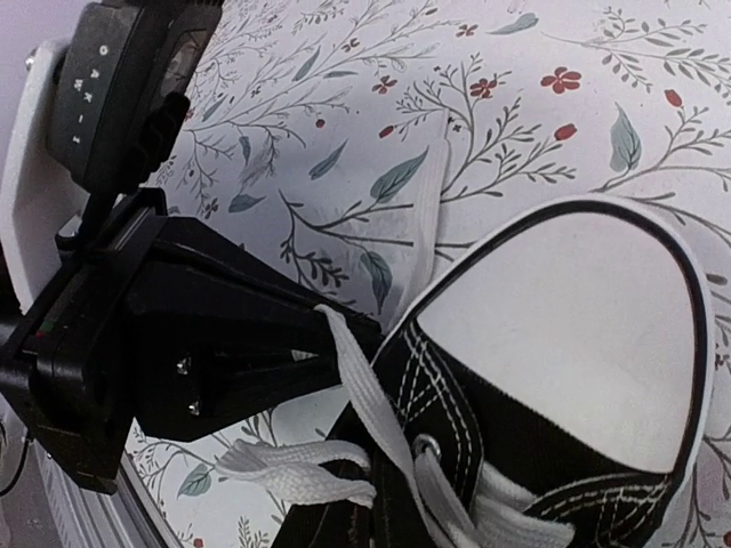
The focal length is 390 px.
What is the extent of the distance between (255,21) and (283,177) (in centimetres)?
27.8

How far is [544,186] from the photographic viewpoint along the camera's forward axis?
12.6 centimetres

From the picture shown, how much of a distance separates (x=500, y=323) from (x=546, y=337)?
11 mm

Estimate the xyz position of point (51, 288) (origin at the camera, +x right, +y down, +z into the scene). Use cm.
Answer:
(-8.5, 0.4, 8.1)

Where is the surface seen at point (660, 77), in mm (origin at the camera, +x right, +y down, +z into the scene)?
(118, -78, 111)

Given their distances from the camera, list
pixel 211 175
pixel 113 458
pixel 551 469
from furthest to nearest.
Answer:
pixel 211 175
pixel 113 458
pixel 551 469

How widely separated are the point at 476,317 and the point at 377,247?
0.07m

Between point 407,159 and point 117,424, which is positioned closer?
point 117,424

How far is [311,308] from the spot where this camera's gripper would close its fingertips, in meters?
0.05

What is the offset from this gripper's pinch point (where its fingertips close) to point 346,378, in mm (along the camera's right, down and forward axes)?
(-7, -24, 7)

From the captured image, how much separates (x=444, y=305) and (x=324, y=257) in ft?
0.27

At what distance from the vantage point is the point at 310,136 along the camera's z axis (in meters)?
0.21

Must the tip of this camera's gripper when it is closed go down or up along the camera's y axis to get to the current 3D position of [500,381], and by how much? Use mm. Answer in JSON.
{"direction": "up", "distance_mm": 29}

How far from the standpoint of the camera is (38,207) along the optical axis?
7.1cm

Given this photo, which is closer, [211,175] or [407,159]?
[407,159]

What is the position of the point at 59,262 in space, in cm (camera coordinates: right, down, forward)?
(-8.9, -0.3, 8.8)

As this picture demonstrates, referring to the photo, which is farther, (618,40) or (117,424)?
(618,40)

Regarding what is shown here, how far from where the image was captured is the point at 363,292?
5.94 inches

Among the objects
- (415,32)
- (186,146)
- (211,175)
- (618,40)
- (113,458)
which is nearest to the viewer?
(113,458)

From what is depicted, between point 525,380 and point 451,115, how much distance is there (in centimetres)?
12.5

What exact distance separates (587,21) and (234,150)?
8.95 inches

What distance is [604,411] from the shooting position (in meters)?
0.06

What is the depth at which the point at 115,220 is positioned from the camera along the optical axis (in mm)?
113

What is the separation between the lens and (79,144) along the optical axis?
0.06 m

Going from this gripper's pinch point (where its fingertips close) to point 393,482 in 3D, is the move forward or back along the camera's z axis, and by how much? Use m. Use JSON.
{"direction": "back", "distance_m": 0.017}

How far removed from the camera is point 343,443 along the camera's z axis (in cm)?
8.7

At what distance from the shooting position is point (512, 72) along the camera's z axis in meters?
0.15
